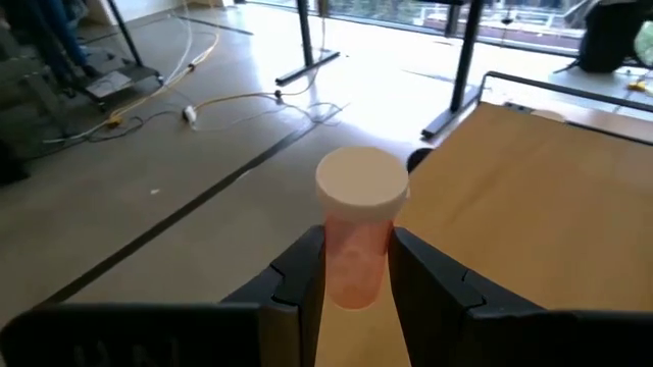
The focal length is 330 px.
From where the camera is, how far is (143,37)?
3.70 metres

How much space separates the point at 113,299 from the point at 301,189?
943 millimetres

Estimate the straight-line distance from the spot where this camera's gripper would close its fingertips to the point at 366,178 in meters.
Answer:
0.02

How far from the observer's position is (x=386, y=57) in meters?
3.00

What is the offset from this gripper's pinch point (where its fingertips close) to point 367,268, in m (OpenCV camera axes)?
(0.003, 0.010, 0.006)

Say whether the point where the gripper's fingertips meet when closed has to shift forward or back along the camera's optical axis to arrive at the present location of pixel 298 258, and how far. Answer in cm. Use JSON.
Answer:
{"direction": "back", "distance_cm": 2.9}

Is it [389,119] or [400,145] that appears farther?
[389,119]

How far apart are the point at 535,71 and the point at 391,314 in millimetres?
3011

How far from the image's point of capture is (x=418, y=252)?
8.4cm

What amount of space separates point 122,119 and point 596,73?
3585mm

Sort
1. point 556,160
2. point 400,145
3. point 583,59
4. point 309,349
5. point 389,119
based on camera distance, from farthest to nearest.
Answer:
point 583,59
point 389,119
point 400,145
point 556,160
point 309,349

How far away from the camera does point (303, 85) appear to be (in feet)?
8.74

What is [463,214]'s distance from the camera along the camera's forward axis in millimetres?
246

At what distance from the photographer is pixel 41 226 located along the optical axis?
5.337ft

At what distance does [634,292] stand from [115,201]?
2.03 m

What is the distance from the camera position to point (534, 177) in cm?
26.7

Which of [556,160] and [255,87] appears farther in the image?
[255,87]

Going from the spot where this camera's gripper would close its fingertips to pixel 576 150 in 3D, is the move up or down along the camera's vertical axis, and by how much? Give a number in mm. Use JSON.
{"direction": "up", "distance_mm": 51}

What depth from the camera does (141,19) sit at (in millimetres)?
3856

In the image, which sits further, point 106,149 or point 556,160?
point 106,149

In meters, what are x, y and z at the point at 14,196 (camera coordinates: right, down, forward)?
(-1.751, 0.053, 1.821)

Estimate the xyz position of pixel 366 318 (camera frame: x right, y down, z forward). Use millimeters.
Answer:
(22, 76, 190)

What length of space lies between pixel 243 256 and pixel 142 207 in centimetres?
67.8

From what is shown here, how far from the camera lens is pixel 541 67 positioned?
2.62m

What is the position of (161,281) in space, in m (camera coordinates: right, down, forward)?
(-0.686, 0.390, 1.345)

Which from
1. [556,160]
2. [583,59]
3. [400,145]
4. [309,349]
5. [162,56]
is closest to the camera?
[309,349]

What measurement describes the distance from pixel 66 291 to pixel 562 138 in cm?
171.2
